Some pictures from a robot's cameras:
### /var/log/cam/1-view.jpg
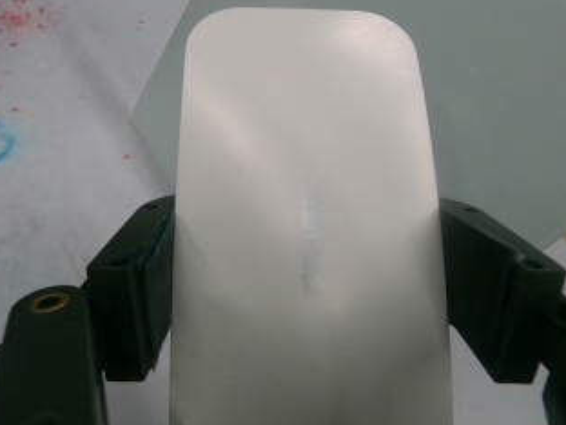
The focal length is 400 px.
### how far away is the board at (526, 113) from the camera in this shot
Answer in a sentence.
The camera is 139 millimeters from the board at (526, 113).

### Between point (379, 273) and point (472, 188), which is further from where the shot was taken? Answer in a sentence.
It would be point (472, 188).

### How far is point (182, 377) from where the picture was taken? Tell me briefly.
Somewhere near 84 millimeters.

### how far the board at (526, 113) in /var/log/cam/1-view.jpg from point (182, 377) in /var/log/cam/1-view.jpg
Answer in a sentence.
That's roughly 139 millimeters.

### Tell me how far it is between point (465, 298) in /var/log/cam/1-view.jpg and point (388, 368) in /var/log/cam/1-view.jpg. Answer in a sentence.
The distance is about 22 millimeters.

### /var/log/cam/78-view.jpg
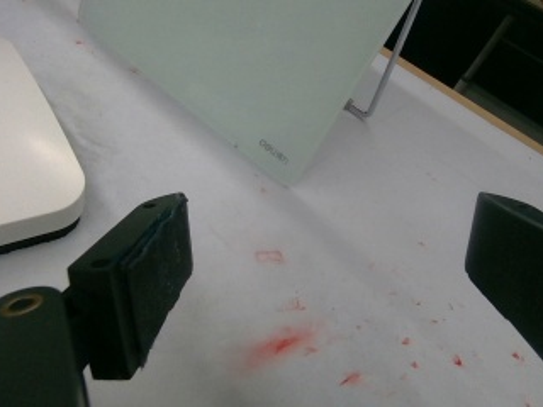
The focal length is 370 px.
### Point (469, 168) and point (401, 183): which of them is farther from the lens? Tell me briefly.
Point (469, 168), by depth.

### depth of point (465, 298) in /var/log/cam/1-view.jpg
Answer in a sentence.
Its depth is about 84 millimeters.

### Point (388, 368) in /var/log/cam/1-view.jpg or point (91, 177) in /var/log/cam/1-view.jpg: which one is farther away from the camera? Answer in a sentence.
It's point (91, 177) in /var/log/cam/1-view.jpg.

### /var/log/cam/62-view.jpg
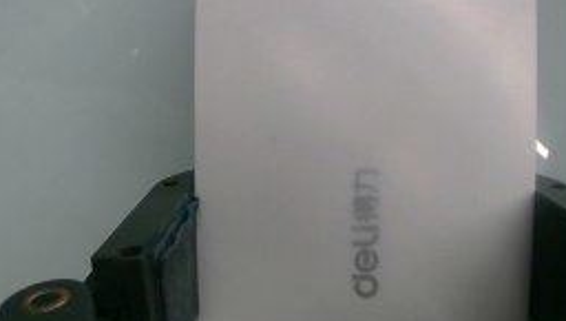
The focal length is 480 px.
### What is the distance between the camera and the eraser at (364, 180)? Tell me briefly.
Roughly 87 millimeters from the viewpoint.

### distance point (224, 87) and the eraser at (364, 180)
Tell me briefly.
Straight line: 31 millimeters.

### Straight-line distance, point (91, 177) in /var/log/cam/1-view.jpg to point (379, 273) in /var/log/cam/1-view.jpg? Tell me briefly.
About 198 millimeters, straight-line.

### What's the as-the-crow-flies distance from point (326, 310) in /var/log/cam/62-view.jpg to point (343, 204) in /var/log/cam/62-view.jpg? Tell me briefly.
roughly 20 millimeters

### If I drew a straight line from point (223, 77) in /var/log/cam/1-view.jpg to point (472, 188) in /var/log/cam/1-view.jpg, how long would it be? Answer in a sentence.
I'd say 106 millimeters.

